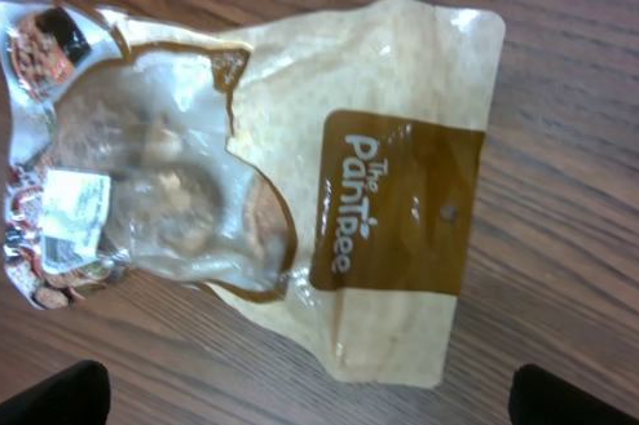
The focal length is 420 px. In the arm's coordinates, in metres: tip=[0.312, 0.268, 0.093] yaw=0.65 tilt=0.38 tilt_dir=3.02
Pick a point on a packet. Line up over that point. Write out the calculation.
Packet: at (334, 228)
Going straight down, the gripper lands at: (365, 289)
Gap right in the picture ≈ -0.012 m
Gap up in the picture ≈ 0.024 m
Picture right, in the arm's axes = (cos(yaw), sin(yaw)) = (cos(0.65), sin(0.65)) = (0.796, 0.605)
Picture up, in the arm's axes = (-sin(yaw), cos(yaw)) = (-0.605, 0.796)
Move = gap right × picture right + gap up × picture up = -0.012 × (0.796, 0.605) + 0.024 × (-0.605, 0.796) = (-0.024, 0.012) m
Target = tip + move = (0.312, 0.268) + (-0.024, 0.012) = (0.288, 0.280) m
Length of the move = √((-0.024)² + 0.012²) = 0.027 m
Lined up before moving (within 0.02 m)? 0.027 ≥ 0.02, so no
